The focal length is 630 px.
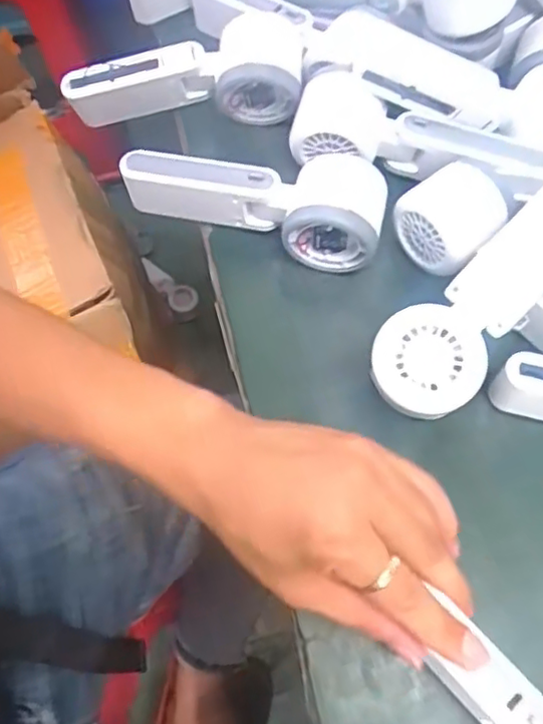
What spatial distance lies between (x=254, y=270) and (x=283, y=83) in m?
0.13

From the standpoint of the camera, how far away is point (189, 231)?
45.69 inches

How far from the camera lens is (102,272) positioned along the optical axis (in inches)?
24.75

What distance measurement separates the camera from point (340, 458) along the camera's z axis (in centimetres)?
28.8

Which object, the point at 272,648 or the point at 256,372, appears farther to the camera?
the point at 272,648

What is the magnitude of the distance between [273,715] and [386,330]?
33.44 inches

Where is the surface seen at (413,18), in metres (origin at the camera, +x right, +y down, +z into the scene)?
(0.097, -0.236, 0.423)

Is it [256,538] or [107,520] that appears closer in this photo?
[256,538]

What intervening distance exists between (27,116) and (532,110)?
0.54 metres

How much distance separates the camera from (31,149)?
2.200ft

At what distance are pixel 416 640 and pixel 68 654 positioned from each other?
0.29 m

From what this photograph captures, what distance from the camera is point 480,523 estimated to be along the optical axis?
362mm

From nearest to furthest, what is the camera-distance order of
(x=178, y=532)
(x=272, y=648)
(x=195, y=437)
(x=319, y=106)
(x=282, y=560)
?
(x=282, y=560), (x=195, y=437), (x=319, y=106), (x=178, y=532), (x=272, y=648)

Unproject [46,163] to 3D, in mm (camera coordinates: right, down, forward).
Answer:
(-245, -216, 668)

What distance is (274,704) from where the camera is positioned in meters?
0.98

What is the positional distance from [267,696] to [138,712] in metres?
0.18

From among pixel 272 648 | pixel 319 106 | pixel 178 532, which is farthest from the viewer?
pixel 272 648

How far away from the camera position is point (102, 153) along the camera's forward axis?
111.7 centimetres

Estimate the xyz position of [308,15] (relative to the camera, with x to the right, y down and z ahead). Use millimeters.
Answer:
(26, -244, 432)

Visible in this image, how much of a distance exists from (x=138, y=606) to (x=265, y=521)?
31.6 cm

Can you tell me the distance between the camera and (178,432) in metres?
0.32

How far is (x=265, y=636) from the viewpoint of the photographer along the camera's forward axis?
1.01 m

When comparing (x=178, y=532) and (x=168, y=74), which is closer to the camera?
(x=168, y=74)
